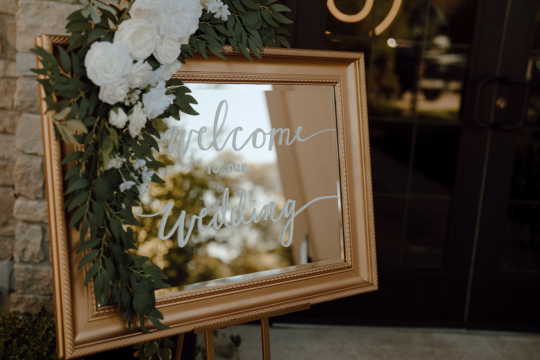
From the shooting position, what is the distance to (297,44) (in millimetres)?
1593

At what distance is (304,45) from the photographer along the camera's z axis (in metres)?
1.60

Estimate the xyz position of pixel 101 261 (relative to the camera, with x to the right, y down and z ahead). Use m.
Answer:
(-0.35, 0.17, 0.77)

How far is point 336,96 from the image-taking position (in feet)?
3.45

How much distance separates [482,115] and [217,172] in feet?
4.54

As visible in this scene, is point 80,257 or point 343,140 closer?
point 80,257

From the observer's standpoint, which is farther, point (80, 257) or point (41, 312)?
point (41, 312)

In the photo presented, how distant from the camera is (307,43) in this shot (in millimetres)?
1602

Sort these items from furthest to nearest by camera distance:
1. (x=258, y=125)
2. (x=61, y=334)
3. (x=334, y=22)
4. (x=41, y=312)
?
(x=334, y=22) → (x=41, y=312) → (x=258, y=125) → (x=61, y=334)

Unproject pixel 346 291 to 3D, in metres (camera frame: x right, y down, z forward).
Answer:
(0.22, 0.32, 1.05)

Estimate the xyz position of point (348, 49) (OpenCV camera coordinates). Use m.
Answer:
(0.36, -0.60, 1.67)

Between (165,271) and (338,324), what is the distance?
1243 mm

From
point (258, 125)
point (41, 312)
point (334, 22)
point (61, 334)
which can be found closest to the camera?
point (61, 334)

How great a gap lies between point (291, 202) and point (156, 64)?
0.49m

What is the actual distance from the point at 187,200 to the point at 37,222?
75cm

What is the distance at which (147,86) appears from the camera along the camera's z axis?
2.56 ft

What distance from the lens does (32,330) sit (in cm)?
114

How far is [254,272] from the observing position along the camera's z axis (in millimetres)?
963

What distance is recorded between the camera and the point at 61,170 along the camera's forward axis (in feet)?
2.43

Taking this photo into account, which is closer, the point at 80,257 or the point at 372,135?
the point at 80,257

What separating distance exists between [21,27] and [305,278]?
1208mm

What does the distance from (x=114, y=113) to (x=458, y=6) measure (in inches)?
64.1

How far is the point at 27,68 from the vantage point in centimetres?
122
